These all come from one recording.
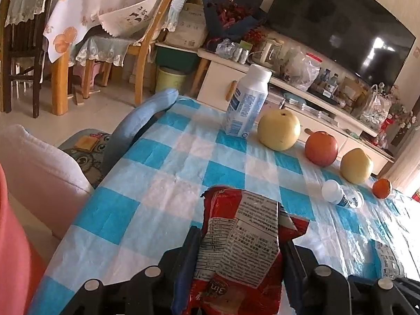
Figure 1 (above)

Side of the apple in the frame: right.
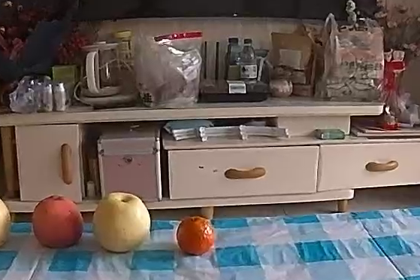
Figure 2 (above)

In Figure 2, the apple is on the left.
